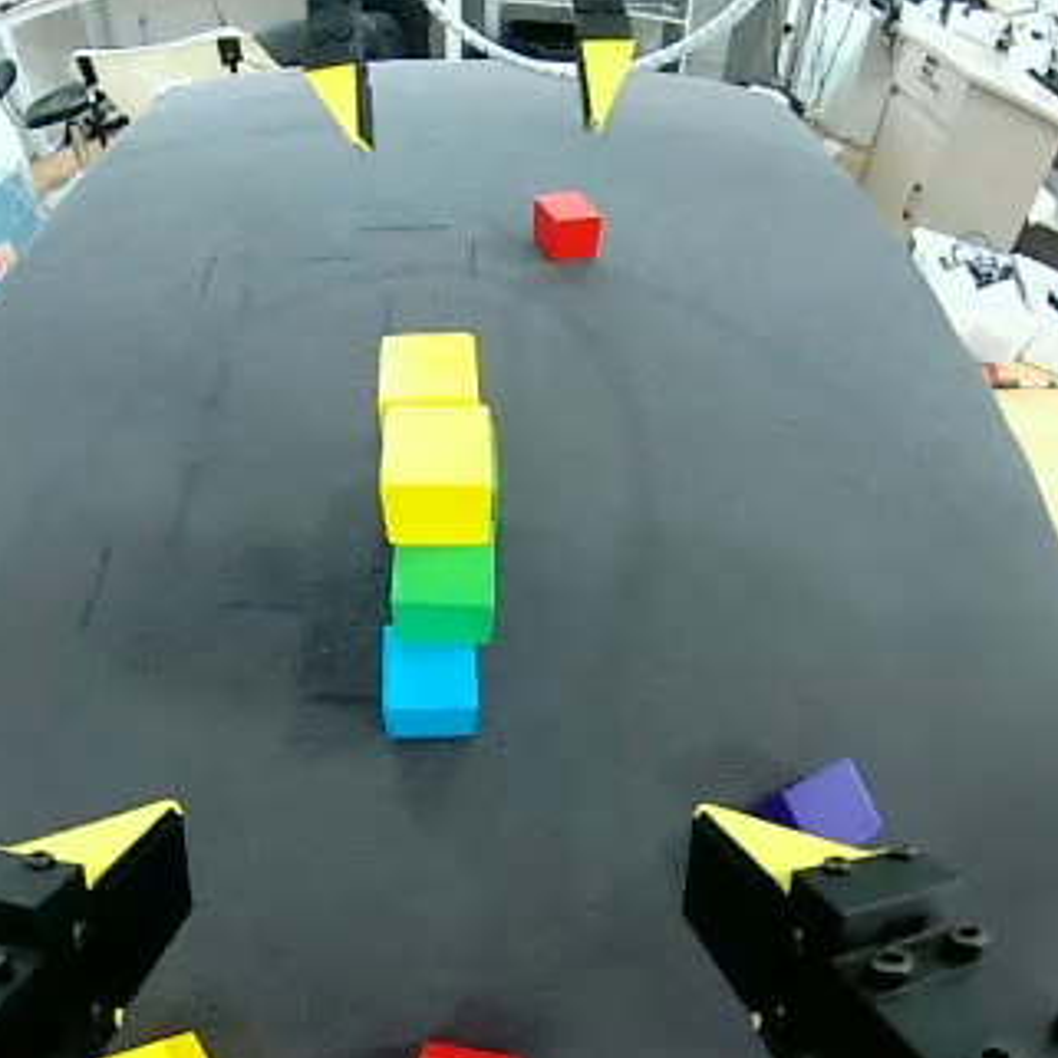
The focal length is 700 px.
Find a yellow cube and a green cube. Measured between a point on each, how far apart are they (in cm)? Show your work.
Yellow cube: at (436, 446), depth ≈ 19.3 cm
Green cube: at (443, 594), depth ≈ 20.3 cm
Offset across the image ≈ 4.2 cm
Depth offset = 20.3 - 19.3 = 1.0 cm
Total distance = sqrt(offset across the image^2 + depth offset^2) = sqrt(4.2^2 + 1.0^2) = 4.3 cm
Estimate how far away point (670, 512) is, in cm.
28.8
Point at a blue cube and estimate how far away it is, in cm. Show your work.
Location: (426, 677)
Edges: (383, 682), (476, 682)
Apparent size = 476 - 383 = 93 px
Actual size ≈ 2.9 cm
Depth = focal length * actual size / apparent size = 700 * 2.9 / 93 = 21.8 cm
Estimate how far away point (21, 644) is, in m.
0.261
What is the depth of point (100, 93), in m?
1.229
